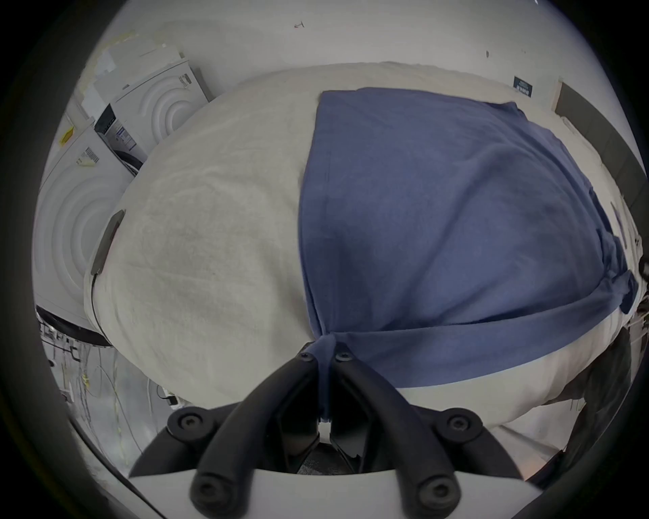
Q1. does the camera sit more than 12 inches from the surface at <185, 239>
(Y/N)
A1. N.

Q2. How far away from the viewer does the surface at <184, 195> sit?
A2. 9 inches.

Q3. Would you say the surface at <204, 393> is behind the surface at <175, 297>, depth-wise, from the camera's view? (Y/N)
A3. N.

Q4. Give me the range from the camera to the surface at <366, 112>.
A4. 9 inches.

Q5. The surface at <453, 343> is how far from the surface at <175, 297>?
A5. 10 inches.

